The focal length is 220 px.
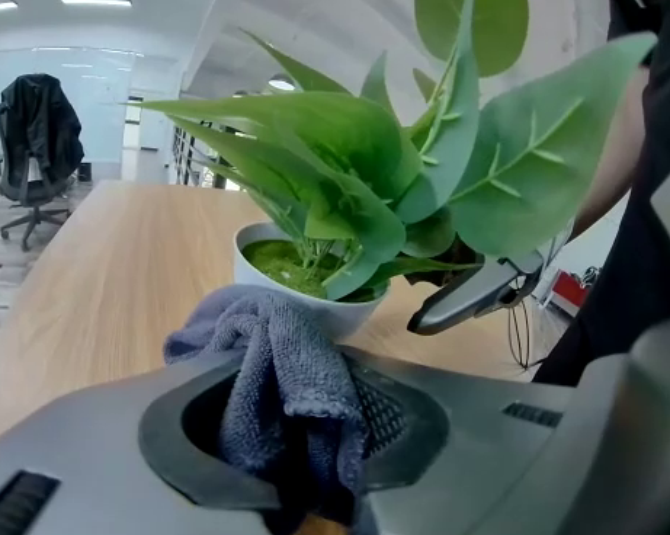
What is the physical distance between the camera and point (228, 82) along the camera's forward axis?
14.056 feet

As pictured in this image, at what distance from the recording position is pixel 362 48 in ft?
10.919

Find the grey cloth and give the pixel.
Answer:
(275,380)

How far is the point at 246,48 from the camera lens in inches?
129.53

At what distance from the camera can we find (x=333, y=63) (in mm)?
3874

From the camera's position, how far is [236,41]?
3.001 meters

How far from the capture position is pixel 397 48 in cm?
319.0

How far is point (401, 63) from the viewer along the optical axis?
3.670m
